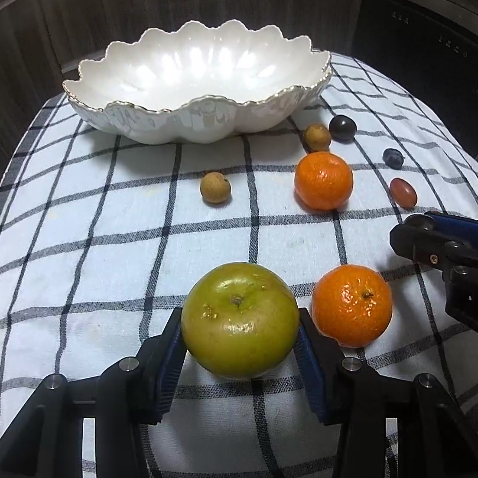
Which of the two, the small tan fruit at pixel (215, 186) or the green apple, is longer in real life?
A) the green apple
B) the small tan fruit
A)
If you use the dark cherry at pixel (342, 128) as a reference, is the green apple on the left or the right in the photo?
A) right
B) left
B)
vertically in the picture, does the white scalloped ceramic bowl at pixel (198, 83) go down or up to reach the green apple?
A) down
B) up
A)
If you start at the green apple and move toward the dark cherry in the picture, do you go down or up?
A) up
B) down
A)
